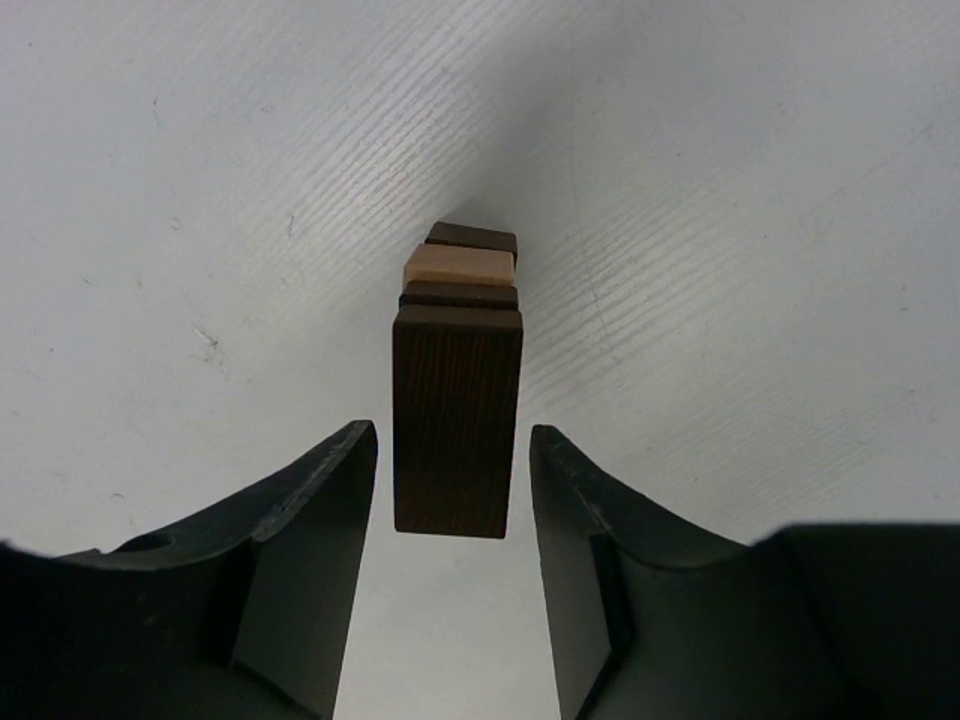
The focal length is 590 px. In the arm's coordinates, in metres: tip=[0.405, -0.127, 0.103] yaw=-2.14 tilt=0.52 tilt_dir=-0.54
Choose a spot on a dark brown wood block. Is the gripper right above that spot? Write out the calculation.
Dark brown wood block: at (455, 353)
Spot straight below the gripper: (452, 435)
Error right in the image ≈ 0.001 m
Error up in the image ≈ 0.024 m
Image right, in the arm's axes = (cos(yaw), sin(yaw)) = (cos(-2.14), sin(-2.14)) = (-0.539, -0.842)
Image up, in the arm's axes = (-sin(yaw), cos(yaw)) = (0.842, -0.539)
Move = error right · image right + error up · image up = 0.001 · (-0.539, -0.842) + 0.024 · (0.842, -0.539) = (0.020, -0.014) m
Goal = tip + move = (0.405, -0.127) + (0.020, -0.014) = (0.425, -0.141) m
Distance to move = √(0.020² + (-0.014)²) = 0.024 m
Lined up (within 0.02 m)? 0.024 ≥ 0.02, so no
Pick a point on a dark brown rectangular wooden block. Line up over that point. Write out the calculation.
Dark brown rectangular wooden block: at (417, 293)
Spot straight below the gripper: (452, 435)
Error right in the image ≈ -0.009 m
Error up in the image ≈ 0.035 m
Image right, in the arm's axes = (cos(yaw), sin(yaw)) = (cos(-2.14), sin(-2.14)) = (-0.539, -0.842)
Image up, in the arm's axes = (-sin(yaw), cos(yaw)) = (0.842, -0.539)
Move = error right · image right + error up · image up = -0.009 · (-0.539, -0.842) + 0.035 · (0.842, -0.539) = (0.034, -0.011) m
Goal = tip + move = (0.405, -0.127) + (0.034, -0.011) = (0.439, -0.138) m
Distance to move = √(0.034² + (-0.011)²) = 0.036 m
Lined up already (within 0.02 m)? 0.036 ≥ 0.02, so no
